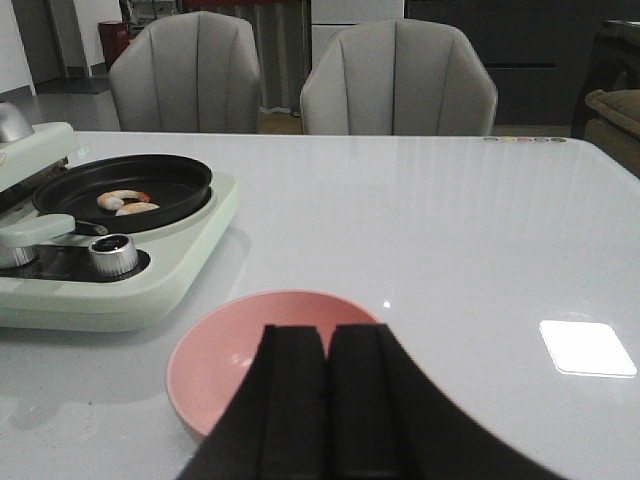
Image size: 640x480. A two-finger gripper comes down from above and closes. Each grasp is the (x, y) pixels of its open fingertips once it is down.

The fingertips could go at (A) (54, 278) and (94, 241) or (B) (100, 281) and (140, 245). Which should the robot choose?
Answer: B

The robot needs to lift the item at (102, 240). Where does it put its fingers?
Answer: [[75, 269], [151, 254]]

